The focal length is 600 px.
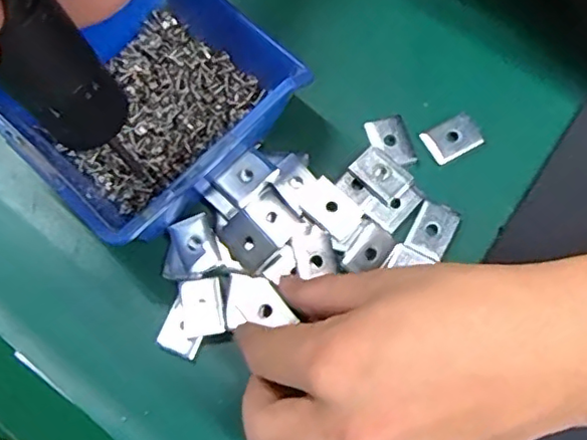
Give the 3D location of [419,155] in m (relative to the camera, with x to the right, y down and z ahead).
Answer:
(0.066, -0.034, 0.313)

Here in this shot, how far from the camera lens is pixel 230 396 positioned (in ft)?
0.921

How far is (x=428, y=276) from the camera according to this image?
221 millimetres

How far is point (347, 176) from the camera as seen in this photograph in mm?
310

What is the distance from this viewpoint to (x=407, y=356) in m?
0.198

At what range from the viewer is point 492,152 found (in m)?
0.312

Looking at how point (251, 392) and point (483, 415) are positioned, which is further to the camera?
point (251, 392)

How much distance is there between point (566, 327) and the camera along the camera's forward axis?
0.195m

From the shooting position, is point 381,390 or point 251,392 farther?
point 251,392

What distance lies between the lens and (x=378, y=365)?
19.9cm

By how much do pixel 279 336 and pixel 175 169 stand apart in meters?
0.106

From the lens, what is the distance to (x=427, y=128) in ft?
1.041

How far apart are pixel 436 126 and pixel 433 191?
0.036 meters

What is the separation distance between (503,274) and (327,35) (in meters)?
0.192

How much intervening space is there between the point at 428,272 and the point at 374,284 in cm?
2.3

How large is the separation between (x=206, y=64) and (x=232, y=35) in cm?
2.1

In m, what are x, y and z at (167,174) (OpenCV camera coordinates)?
(-0.061, -0.022, 0.292)

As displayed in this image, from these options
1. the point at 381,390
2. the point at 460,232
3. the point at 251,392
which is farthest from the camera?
the point at 460,232

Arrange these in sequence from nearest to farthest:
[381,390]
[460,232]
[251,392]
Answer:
[381,390] → [251,392] → [460,232]

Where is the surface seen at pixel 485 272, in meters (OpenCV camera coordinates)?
(0.068, 0.019, 0.214)

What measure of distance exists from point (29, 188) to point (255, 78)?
13.1 centimetres

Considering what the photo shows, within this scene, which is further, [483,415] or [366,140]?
[366,140]

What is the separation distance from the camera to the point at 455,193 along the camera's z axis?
12.10 inches
